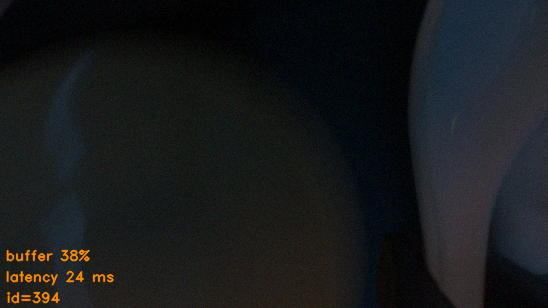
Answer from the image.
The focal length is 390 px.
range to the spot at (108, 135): 9.5 in
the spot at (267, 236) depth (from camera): 10.5 in
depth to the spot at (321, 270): 10.9 in
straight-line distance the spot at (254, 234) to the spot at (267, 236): 0.4 in
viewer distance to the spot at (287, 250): 10.6 in
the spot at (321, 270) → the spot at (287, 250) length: 1.1 in
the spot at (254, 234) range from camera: 10.4 in
